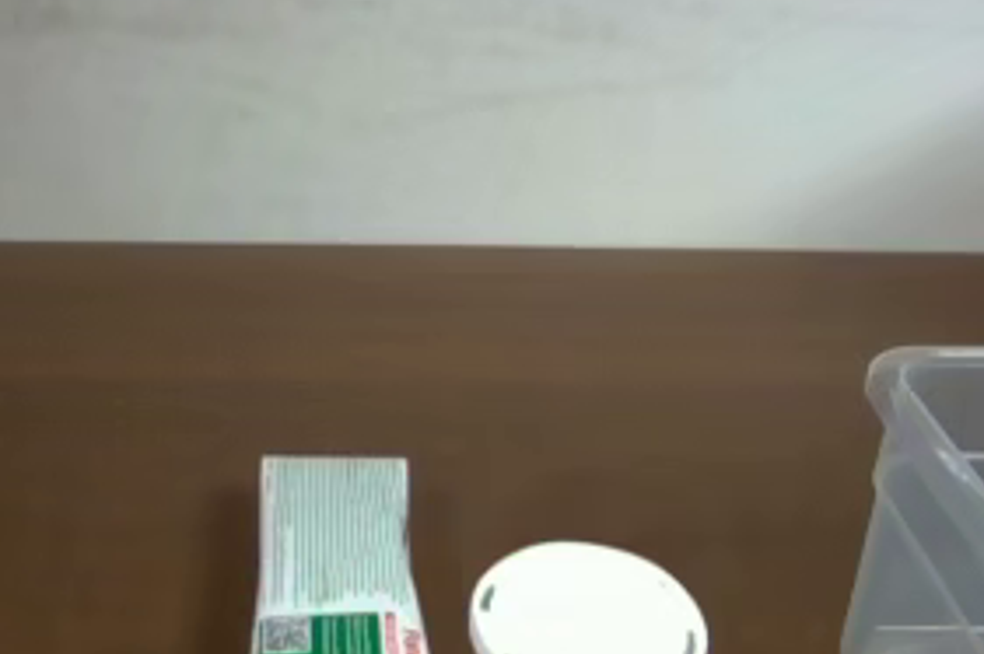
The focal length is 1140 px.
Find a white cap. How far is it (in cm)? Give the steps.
Pixel: (586, 617)
Edges: (474, 633), (705, 633)
Apparent size = 705 - 474 = 231 px
True size ≈ 3.3 cm
Distance from the camera = focal length * true size / apparent size = 1140 * 3.3 / 231 = 16.3 cm
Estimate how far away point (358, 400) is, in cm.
48.1
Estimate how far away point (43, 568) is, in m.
0.385
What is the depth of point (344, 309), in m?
0.557
